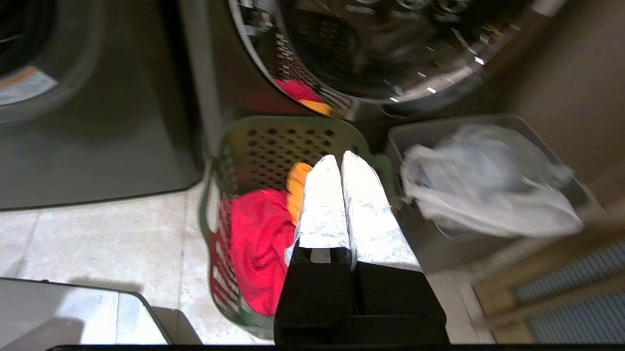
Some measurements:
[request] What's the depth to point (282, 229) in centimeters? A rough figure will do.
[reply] Approximately 63 cm
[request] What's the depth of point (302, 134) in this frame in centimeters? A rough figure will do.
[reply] Approximately 65 cm
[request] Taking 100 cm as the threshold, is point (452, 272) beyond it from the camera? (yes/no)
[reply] No
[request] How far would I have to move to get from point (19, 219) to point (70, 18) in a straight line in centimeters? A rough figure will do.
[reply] Approximately 54 cm
